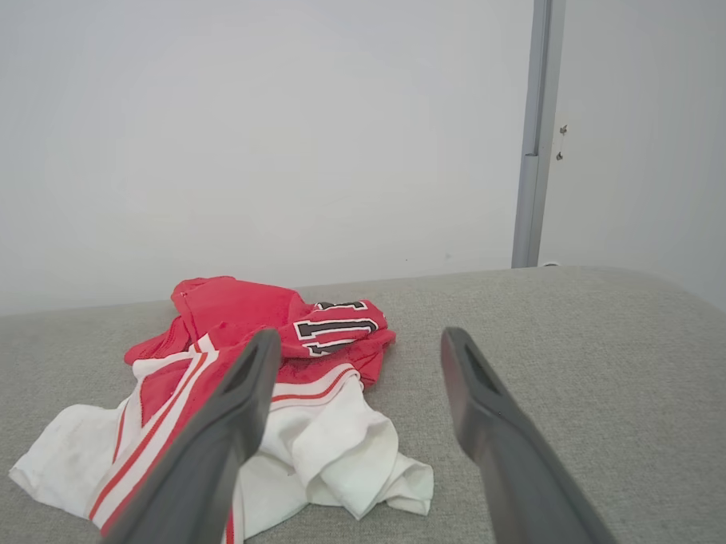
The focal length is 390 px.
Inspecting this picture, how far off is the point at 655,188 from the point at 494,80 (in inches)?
14.05

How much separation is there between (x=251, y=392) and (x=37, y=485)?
0.248 metres

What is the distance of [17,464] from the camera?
0.234 meters

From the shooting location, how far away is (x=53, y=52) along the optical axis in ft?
1.557

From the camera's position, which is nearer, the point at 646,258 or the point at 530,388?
the point at 530,388

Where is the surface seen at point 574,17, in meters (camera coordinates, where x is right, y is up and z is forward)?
(0.297, 0.357, 0.553)

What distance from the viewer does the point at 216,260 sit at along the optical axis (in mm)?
605

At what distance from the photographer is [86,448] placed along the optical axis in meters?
0.246

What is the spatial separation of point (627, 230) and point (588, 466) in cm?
59.8

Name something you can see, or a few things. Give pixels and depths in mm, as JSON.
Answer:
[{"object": "grey post", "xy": [531, 128], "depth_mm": 606}]

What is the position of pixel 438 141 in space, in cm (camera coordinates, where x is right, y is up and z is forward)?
(10.6, 18.4, 56.1)

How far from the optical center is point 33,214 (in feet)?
1.823

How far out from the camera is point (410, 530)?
0.201 m

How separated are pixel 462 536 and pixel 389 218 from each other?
0.456 meters

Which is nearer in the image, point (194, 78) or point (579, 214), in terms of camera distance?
point (194, 78)

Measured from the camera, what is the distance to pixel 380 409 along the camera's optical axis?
0.885 ft

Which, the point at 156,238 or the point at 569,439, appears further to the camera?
the point at 156,238

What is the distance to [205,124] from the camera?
52.6 centimetres
